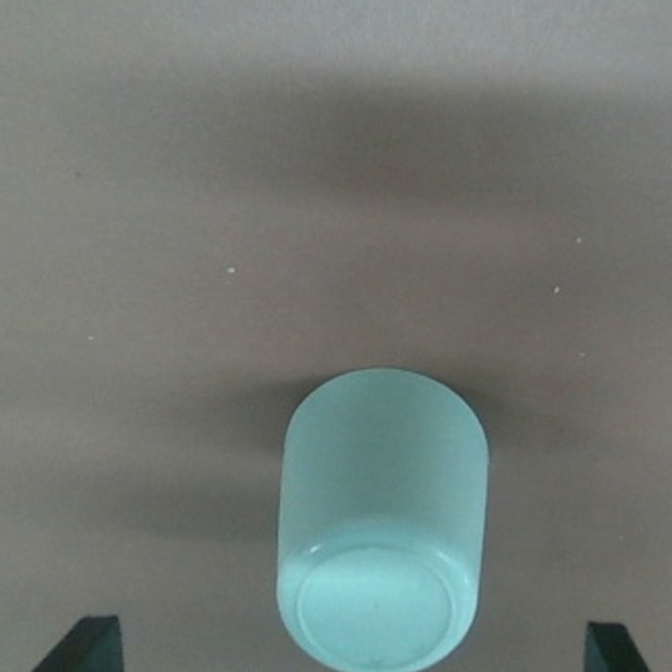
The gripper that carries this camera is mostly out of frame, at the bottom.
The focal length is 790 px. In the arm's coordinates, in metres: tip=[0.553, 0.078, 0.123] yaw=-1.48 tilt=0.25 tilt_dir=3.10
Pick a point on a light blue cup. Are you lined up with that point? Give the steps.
Light blue cup: pixel (388, 453)
Spot straight below the gripper: (380, 480)
Offset right in the picture ≈ 0.002 m
Offset up in the picture ≈ 0.001 m
Picture right, in the arm's axes = (cos(yaw), sin(yaw)) = (cos(-1.48), sin(-1.48)) = (0.091, -0.996)
Picture up, in the arm's axes = (-sin(yaw), cos(yaw)) = (0.996, 0.091)
Move = offset right × picture right + offset up × picture up = 0.002 × (0.091, -0.996) + 0.001 × (0.996, 0.091) = (0.001, -0.002) m
New position = tip + move = (0.553, 0.078) + (0.001, -0.002) = (0.554, 0.076) m
Distance to move = √(0.001² + (-0.002)²) = 0.002 m
Lined up (within 0.02 m)? 0.002 < 0.02, so yes
